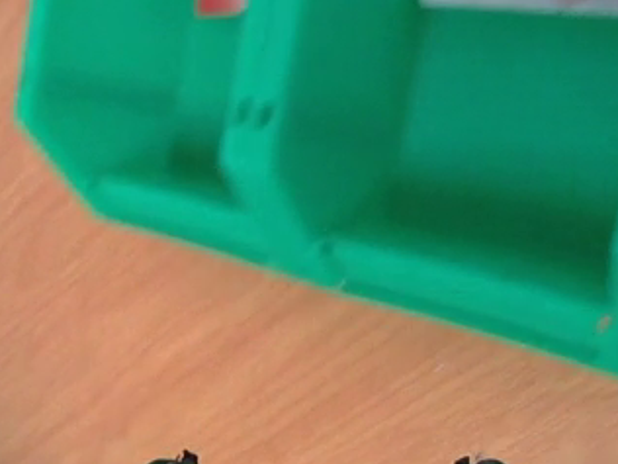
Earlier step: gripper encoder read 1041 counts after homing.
Is point <581, 204> nearer to the camera than point <8, 12>, or the other way round? Reply in plain English.
Answer:
Point <581, 204>, I think.
is the green tray near <347, 212> behind point <472, 290> depth-wise
Answer yes or no.
Answer:
yes
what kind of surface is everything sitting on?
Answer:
It's a light brown surface with a wood grain look.
What depth would a depth sensor at the camera report for point <100, 455>? [centimetres] Reply in plain English.
Answer:
I'd say 39.0 centimeters.
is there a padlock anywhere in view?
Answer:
No, there's no padlock in view.
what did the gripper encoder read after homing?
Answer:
1041 counts
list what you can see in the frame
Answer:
Green open bins or trays, a bit of something red, a pale whitish item at the top edge, a wood-grain surface, and dark tips at the bottom edge.
